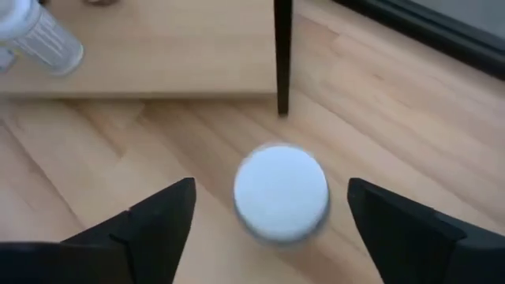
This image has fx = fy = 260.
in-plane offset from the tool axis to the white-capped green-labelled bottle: 0.2 in right / 0.6 in down.
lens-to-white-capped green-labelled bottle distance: 5.4 in.
